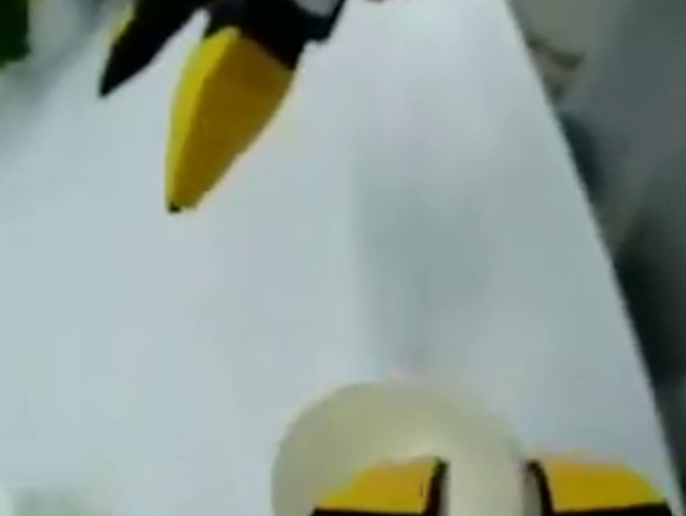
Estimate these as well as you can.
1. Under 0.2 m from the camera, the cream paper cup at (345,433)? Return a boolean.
true
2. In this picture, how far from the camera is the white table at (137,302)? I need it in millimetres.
334 mm
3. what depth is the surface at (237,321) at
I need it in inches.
11.7 in
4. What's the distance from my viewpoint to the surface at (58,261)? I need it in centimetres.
39.0 cm
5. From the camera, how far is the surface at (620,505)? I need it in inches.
3.2 in
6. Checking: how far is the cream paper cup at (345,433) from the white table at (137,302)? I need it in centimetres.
23.7 cm
